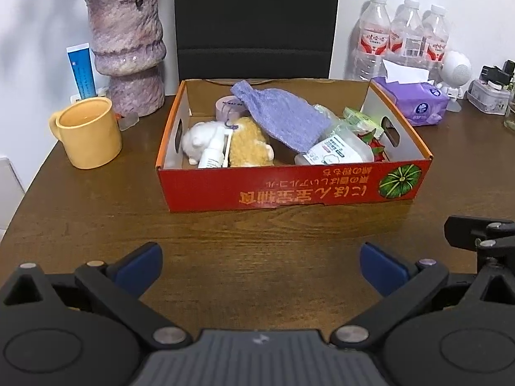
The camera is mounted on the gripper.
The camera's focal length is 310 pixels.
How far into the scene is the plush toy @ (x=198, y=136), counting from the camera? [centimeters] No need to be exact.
40 cm
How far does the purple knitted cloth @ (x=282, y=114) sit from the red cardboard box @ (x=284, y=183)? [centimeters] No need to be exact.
11 cm
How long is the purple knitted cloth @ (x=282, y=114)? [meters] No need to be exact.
0.13 m
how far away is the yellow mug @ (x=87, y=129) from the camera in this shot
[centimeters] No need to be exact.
38 cm
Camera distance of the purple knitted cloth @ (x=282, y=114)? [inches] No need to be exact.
16 in
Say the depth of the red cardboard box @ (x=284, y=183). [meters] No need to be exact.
0.34 m
